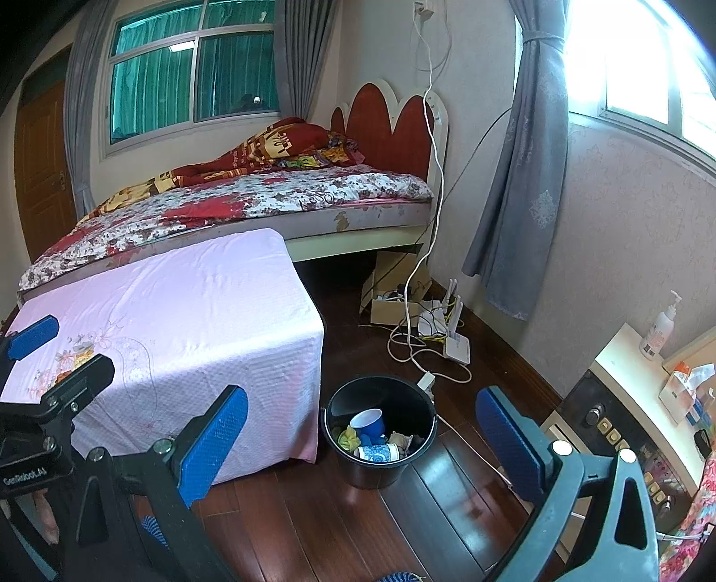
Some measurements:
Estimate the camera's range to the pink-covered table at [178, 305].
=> 49.9 centimetres
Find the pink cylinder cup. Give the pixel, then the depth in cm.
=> The camera can't see the pink cylinder cup from here.
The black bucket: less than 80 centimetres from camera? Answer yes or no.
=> yes
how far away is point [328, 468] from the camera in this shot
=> 65.6 centimetres
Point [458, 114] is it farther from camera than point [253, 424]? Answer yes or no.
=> yes
